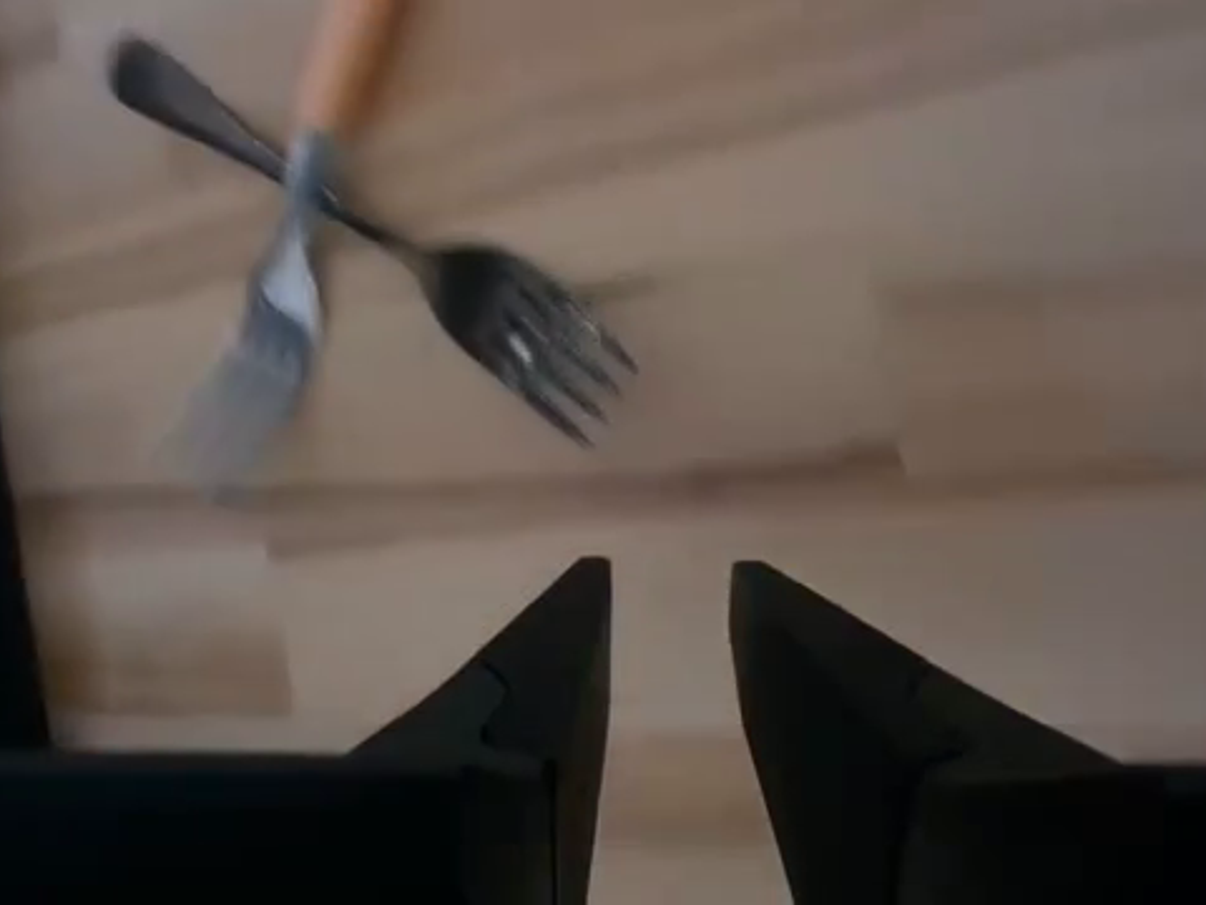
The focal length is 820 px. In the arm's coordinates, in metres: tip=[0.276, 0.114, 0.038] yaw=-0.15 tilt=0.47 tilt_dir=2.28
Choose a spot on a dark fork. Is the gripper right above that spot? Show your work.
Dark fork: at (513, 318)
Where the gripper would land: (754, 546)
Error right in the image ≈ -0.050 m
Error up in the image ≈ 0.046 m
Image right, in the arm's axes = (cos(yaw), sin(yaw)) = (cos(-0.15), sin(-0.15)) = (0.989, -0.149)
Image up, in the arm's axes = (-sin(yaw), cos(yaw)) = (0.149, 0.989)
Move = error right × image right + error up × image up = -0.050 × (0.989, -0.149) + 0.046 × (0.149, 0.989) = (-0.043, 0.053) m
Goal = tip + move = (0.276, 0.114) + (-0.043, 0.053) = (0.233, 0.167) m
Distance to move = √((-0.043)² + 0.053²) = 0.068 m
Lined up (within 0.02 m)? 0.068 ≥ 0.02, so no
